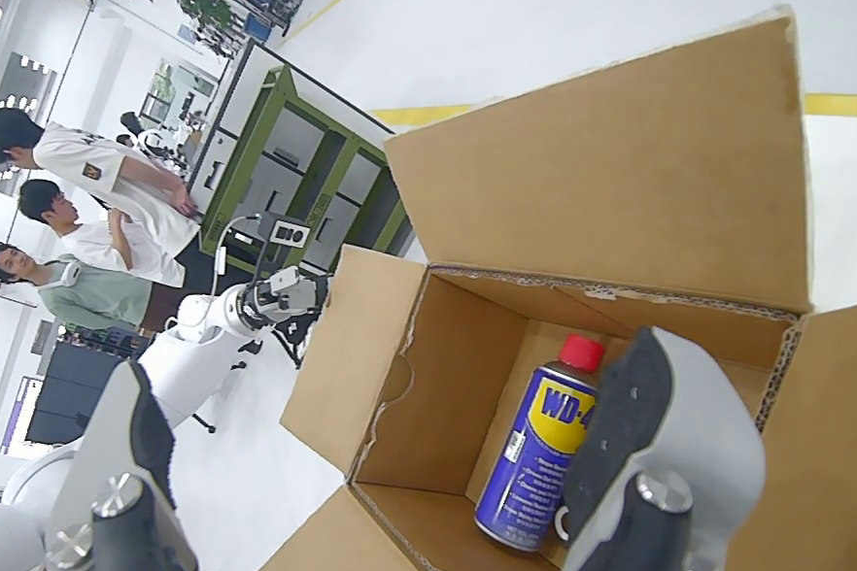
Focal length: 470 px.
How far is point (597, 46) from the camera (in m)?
1.462
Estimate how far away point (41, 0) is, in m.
5.481
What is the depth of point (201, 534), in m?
2.772
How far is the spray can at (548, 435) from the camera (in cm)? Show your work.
Actual size ≈ 19.1 cm
Edge pixels: (502, 543), (590, 340)
Apparent size = √((590 - 502)² + (543 - 340)²) = 221 px
Depth = focal length × actual size / apparent size = 470 × 19.1 / 221 = 40.6 cm
